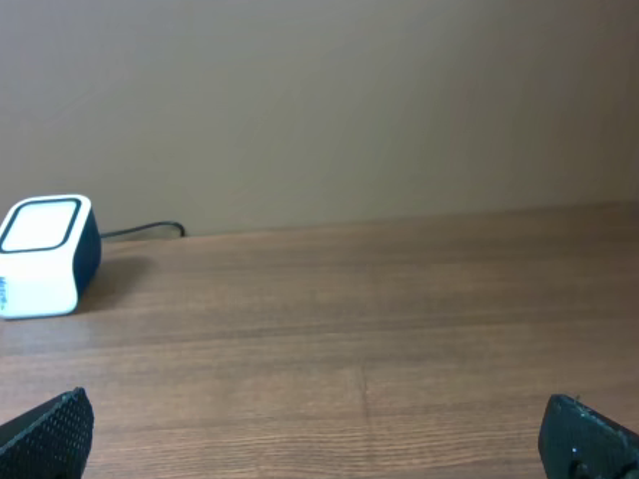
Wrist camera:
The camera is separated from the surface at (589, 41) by 57.7 centimetres.
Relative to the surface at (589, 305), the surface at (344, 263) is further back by 9.7 centimetres.
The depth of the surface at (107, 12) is 50.9 centimetres.
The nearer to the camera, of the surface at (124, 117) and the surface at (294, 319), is the surface at (294, 319).
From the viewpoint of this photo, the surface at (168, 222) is 62.2 centimetres away.
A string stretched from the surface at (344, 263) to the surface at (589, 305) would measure 25.1 centimetres.
